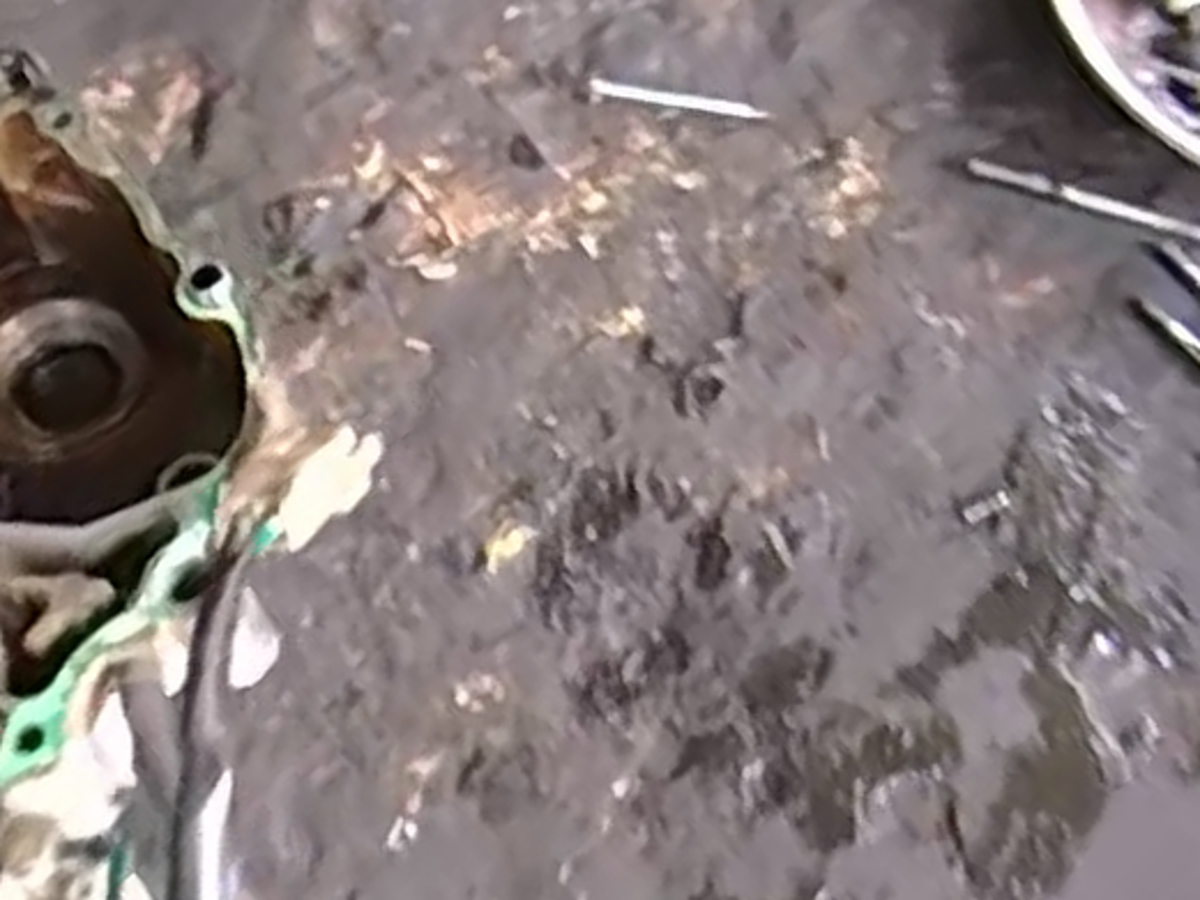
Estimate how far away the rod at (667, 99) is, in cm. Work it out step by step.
Edge pixels: (586, 87), (769, 113)
True size ≈ 6.1 cm
Size in the image = √((769 - 586)² + (113 - 87)²) = 185 px
Focal length ≈ 1460 px
Distance from the camera = focal length × true size / size in the image = 1460 × 6.1 / 185 = 48.1 cm
